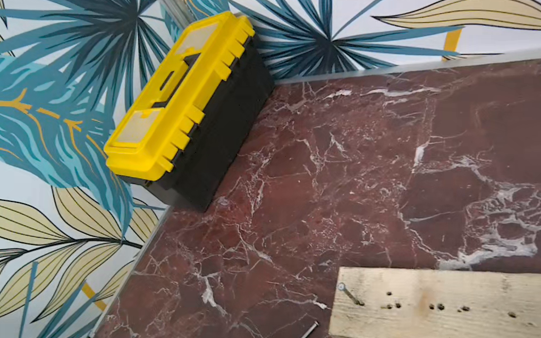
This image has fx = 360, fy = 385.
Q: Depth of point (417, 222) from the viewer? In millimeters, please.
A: 469
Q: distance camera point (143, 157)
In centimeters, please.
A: 58.8
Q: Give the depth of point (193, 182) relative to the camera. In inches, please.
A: 25.7
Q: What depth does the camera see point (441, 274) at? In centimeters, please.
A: 37.8
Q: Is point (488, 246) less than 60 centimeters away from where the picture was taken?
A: Yes.
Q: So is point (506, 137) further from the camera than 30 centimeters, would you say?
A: Yes.
